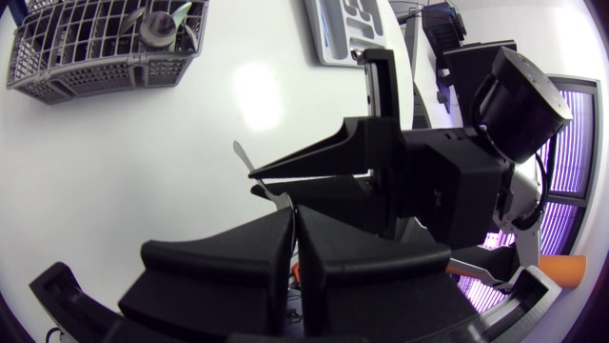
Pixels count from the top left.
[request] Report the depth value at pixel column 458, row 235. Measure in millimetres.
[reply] 76 mm
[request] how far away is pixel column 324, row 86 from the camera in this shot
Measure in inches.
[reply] 16.8 in
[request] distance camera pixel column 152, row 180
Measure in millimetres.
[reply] 240 mm
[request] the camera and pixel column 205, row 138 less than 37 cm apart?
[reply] yes
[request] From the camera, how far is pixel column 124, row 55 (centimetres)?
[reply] 11.9 cm
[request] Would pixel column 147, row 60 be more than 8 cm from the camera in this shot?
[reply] yes
